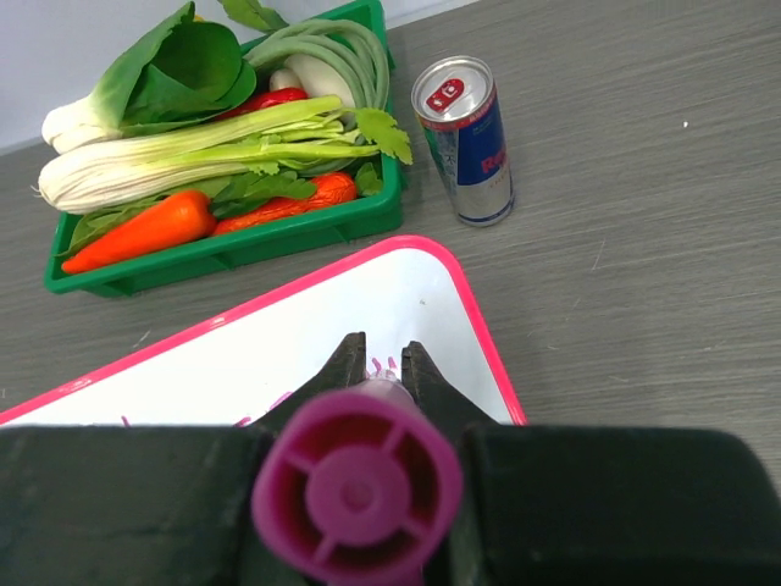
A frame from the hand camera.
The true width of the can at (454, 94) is 0.05 meters.
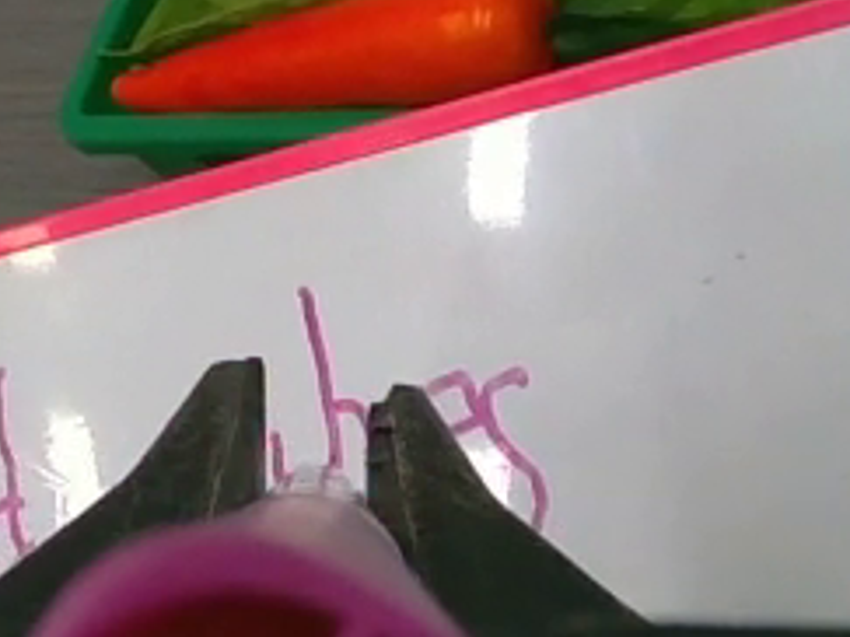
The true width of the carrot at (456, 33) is 0.04 meters.
